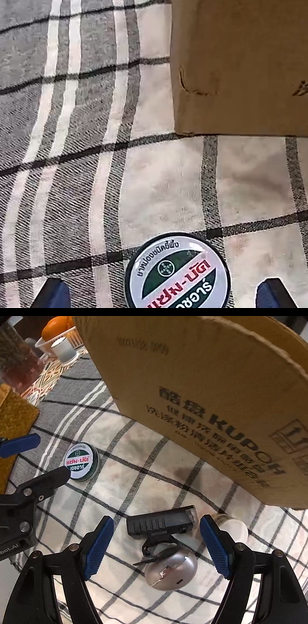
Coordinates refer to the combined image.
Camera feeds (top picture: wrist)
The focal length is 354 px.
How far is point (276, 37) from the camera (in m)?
0.115
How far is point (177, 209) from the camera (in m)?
0.184
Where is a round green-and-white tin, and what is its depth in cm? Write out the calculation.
Pixel: (177, 284)
Edges: (125, 284), (230, 284)
Span in pixels = 230 - 125 = 105 px
Actual span ≈ 4.7 cm
Distance from the camera = focal length * actual span / span in pixels = 354 * 4.7 / 105 = 15.8 cm
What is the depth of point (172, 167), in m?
0.191
